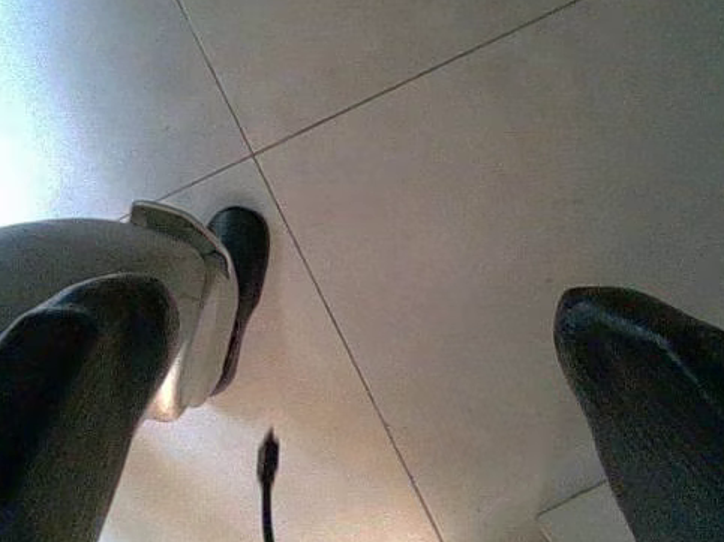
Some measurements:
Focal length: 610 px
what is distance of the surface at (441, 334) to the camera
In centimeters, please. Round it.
Roughly 66 cm.

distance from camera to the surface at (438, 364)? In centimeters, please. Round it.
The camera is 67 cm from the surface at (438, 364).

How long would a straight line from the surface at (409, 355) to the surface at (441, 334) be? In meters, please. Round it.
0.04 m

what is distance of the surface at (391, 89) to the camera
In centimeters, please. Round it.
About 62 cm from the camera.

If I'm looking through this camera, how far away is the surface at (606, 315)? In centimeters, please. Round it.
About 9 cm from the camera.

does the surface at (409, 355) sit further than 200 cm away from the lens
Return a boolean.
false

